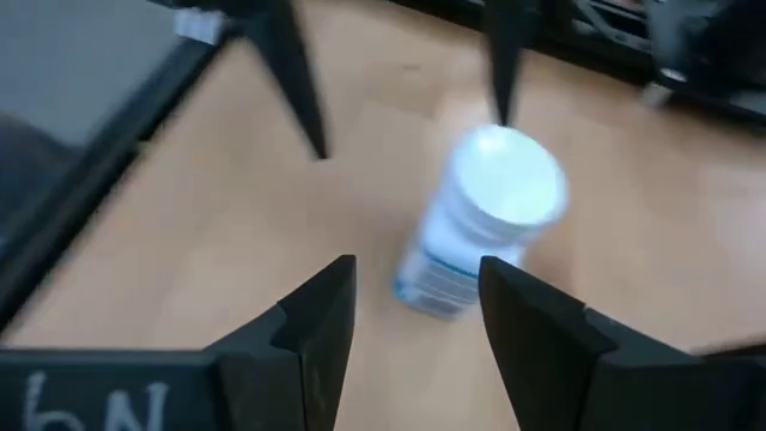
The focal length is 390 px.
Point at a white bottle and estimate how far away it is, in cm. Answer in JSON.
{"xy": [498, 201], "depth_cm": 12.5}
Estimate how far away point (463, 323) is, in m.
0.19
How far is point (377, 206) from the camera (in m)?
0.22
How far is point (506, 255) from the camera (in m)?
0.14
